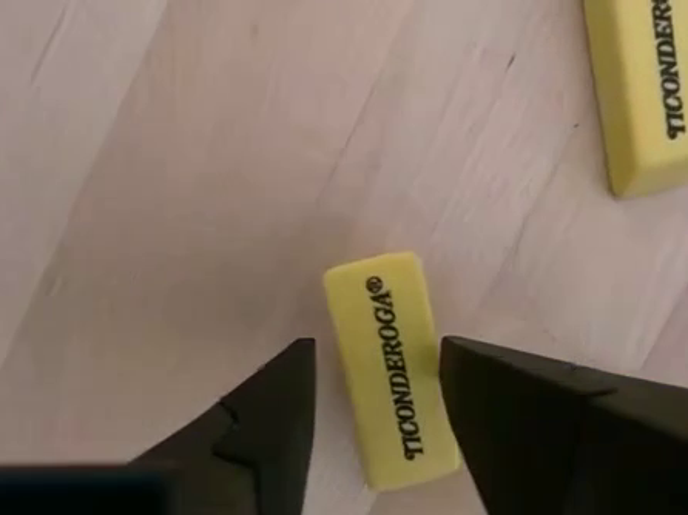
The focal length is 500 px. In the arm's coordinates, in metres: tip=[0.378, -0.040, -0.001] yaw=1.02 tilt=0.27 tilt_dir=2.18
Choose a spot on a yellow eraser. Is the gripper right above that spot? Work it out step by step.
Yellow eraser: at (387, 366)
Where the gripper would land: (385, 360)
Error right in the image ~ 0.000 m
Error up in the image ~ -0.001 m
Image right, in the arm's axes = (cos(yaw), sin(yaw)) = (cos(1.02), sin(1.02)) = (0.523, 0.852)
Image up, in the arm's axes = (-sin(yaw), cos(yaw)) = (-0.852, 0.523)
Move = error right * image right + error up * image up = 0.000 * (0.523, 0.852) + (-0.001) * (-0.852, 0.523) = (0.001, -0.001) m
New position = tip + move = (0.378, -0.040) + (0.001, -0.001) = (0.379, -0.041) m
Length of the move = sqrt(0.001**2 + (-0.001)**2) = 0.001 m
Lined up (within 0.02 m)? 0.001 < 0.02, so yes
